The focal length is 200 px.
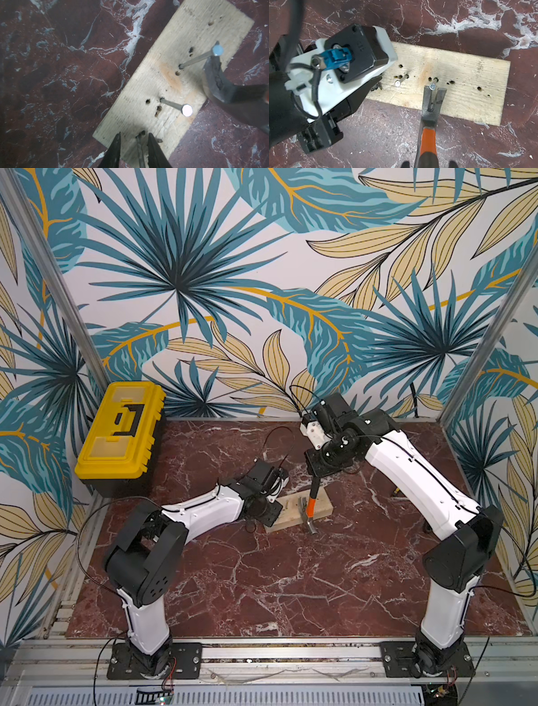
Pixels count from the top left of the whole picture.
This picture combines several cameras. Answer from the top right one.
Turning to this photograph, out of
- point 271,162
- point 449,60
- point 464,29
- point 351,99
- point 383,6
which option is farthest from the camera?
point 271,162

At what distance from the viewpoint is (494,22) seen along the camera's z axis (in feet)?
0.878

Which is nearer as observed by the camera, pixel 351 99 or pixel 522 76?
pixel 351 99

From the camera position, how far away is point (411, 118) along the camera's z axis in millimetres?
324

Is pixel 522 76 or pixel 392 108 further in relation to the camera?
pixel 392 108

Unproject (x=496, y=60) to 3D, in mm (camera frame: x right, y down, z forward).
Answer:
(120, -28, 240)

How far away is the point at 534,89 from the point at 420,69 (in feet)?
0.547

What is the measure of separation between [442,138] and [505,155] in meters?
0.096

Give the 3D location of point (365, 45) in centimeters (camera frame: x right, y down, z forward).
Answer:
(-2.9, -2.9, 15.9)

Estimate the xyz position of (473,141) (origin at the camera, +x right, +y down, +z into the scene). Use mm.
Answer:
(108, 80, 305)

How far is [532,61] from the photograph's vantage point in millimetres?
263

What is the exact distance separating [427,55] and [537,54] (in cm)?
15.8

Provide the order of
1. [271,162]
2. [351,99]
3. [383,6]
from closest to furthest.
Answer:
[351,99]
[383,6]
[271,162]

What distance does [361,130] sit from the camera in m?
0.349

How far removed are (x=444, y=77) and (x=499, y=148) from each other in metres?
0.136

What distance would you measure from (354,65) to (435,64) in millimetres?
126

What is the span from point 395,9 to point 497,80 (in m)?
0.178

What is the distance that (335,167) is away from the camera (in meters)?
0.373

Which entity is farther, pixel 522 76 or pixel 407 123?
pixel 407 123

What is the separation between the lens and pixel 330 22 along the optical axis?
0.333 metres

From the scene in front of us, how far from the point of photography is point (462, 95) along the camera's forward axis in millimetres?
259

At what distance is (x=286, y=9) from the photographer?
349 mm

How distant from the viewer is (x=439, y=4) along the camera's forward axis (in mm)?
284
